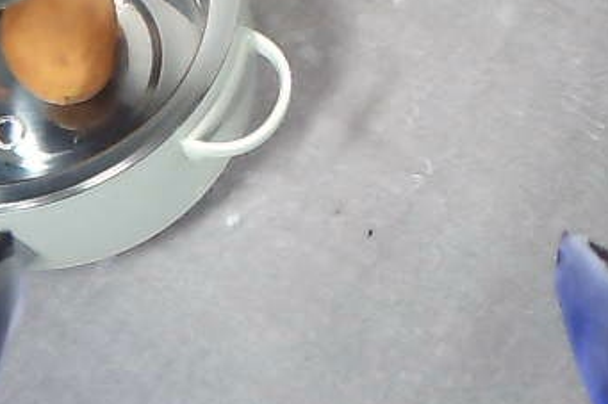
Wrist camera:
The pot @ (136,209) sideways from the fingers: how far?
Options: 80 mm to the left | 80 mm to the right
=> 80 mm to the left
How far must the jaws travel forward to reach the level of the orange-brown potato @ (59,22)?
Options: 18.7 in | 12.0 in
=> 12.0 in
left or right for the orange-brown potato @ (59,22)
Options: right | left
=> left
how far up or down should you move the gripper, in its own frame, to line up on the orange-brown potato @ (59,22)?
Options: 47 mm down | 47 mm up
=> 47 mm down
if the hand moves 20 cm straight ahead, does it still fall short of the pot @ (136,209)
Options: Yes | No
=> Yes
